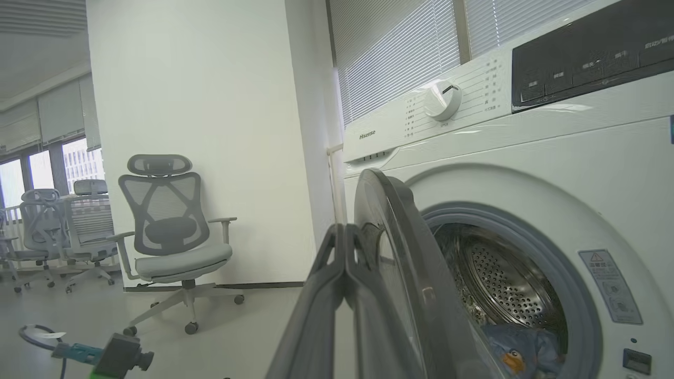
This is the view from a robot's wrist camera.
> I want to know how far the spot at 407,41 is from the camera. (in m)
1.4
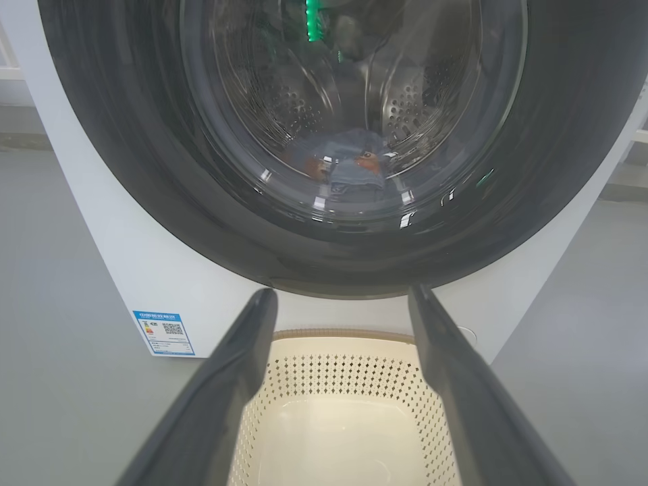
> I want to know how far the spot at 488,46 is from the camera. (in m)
0.3
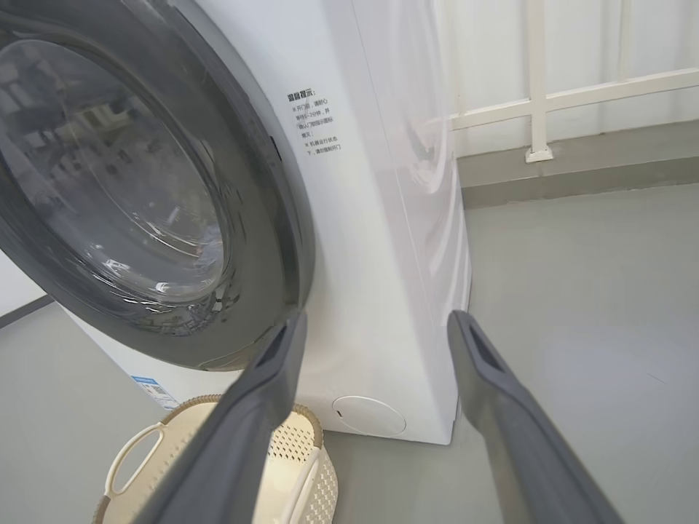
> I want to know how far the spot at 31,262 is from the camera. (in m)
0.5
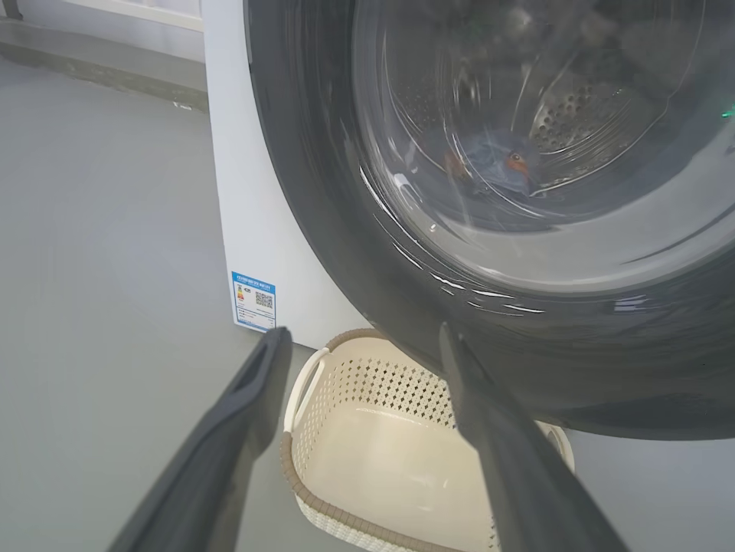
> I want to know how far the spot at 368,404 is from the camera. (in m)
0.5
